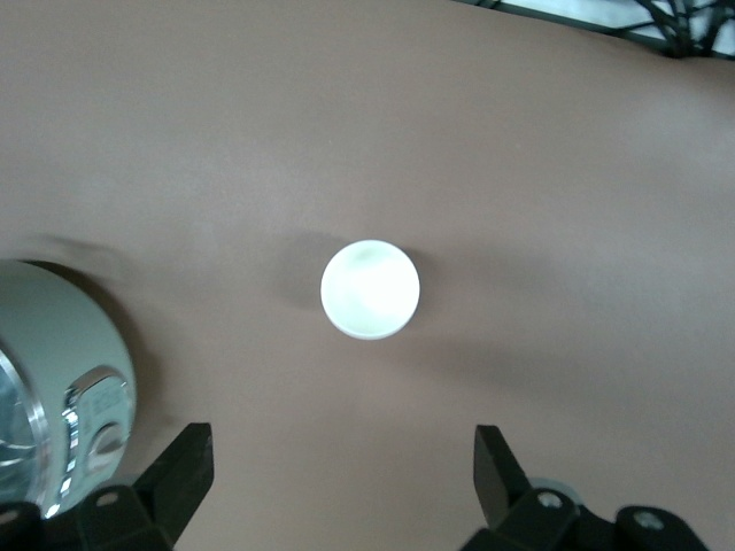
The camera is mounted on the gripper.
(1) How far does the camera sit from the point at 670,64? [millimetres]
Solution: approx. 408 millimetres
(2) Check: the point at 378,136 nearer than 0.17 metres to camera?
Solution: no
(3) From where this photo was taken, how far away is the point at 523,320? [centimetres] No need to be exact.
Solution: approx. 44 centimetres
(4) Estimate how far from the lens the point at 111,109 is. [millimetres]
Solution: approx. 413 millimetres
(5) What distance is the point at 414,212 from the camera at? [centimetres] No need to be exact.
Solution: approx. 42 centimetres
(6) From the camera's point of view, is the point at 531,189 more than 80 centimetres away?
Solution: no
